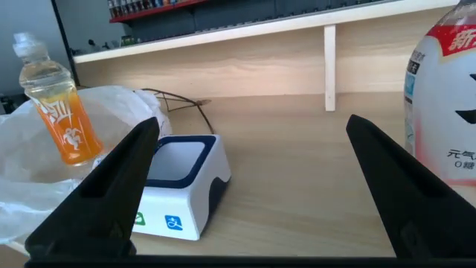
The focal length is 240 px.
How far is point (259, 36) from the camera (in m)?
0.54
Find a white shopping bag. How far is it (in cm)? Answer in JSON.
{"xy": [119, 100], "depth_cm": 50.5}
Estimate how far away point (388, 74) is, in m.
0.46
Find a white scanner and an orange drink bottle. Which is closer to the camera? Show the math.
White scanner: pixel (182, 186), depth: about 24.3 cm
Orange drink bottle: pixel (59, 104), depth: about 39.4 cm
Compare the depths: 24.3 < 39.4
Closer to the camera: white scanner
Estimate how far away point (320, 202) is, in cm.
26.5
